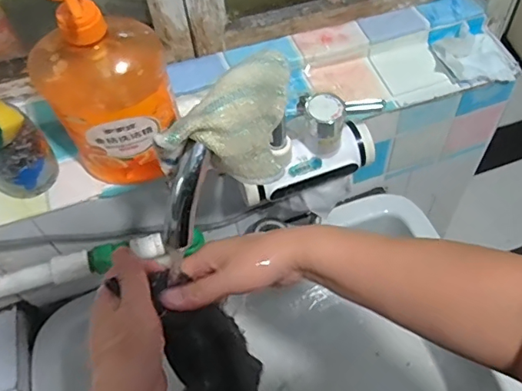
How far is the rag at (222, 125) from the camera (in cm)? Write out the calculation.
Opposite edges: (154, 136), (272, 136)
Actual span ≈ 9.6 cm
Span in pixels = 272 - 154 = 118 px
Focal length ≈ 500 px
Depth = focal length · actual span / span in pixels = 500 · 9.6 / 118 = 40.7 cm
